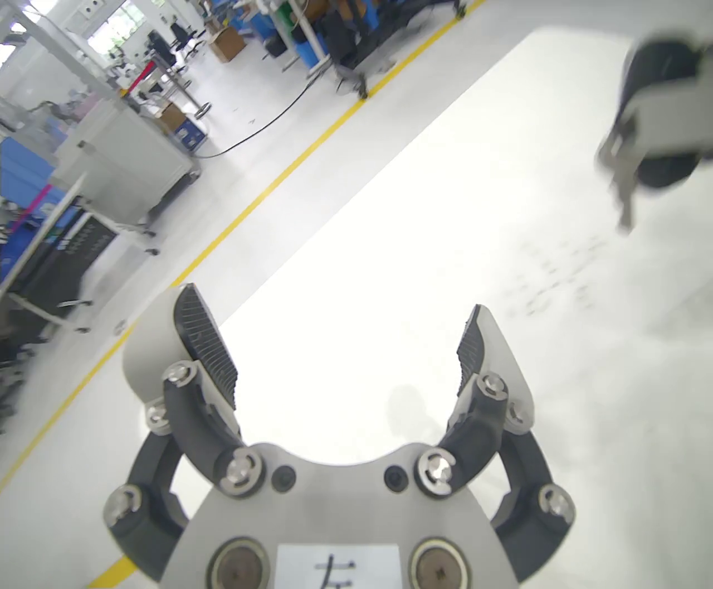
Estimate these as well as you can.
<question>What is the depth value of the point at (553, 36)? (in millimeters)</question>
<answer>400</answer>
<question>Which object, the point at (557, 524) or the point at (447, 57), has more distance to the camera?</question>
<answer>point at (447, 57)</answer>
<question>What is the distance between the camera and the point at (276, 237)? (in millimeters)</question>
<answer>1695</answer>
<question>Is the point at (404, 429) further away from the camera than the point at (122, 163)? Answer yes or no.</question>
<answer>No.</answer>
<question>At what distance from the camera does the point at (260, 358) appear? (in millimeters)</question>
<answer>387</answer>
